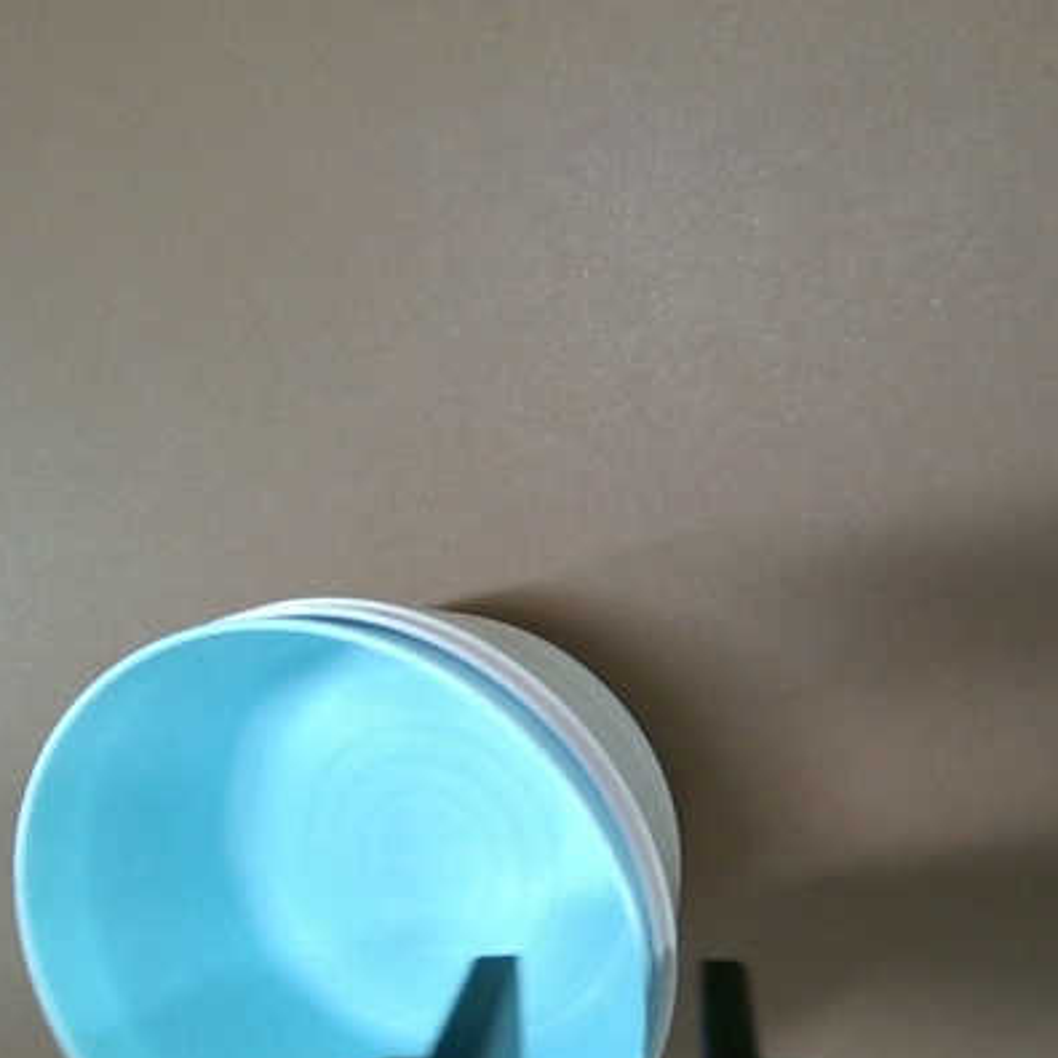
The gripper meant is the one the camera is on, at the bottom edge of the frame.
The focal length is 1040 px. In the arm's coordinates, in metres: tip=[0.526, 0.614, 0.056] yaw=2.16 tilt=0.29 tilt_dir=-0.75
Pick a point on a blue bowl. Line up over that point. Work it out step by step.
Blue bowl: at (329, 856)
Going straight down, the gripper lands at: (705, 877)
Gap right in the image ≈ -0.079 m
Gap up in the image ≈ 0.005 m
Image right, in the arm's axes = (cos(yaw), sin(yaw)) = (cos(2.16), sin(2.16)) = (-0.556, 0.831)
Image up, in the arm's axes = (-sin(yaw), cos(yaw)) = (-0.831, -0.556)
Move = gap right × image right + gap up × image up = -0.079 × (-0.556, 0.831) + 0.005 × (-0.831, -0.556) = (0.040, -0.068) m
New position = tip + move = (0.526, 0.614) + (0.040, -0.068) = (0.566, 0.546) m
Distance to move = √(0.040² + (-0.068)²) = 0.079 m
Lined up before moving (within 0.02 m)? 0.079 ≥ 0.02, so no
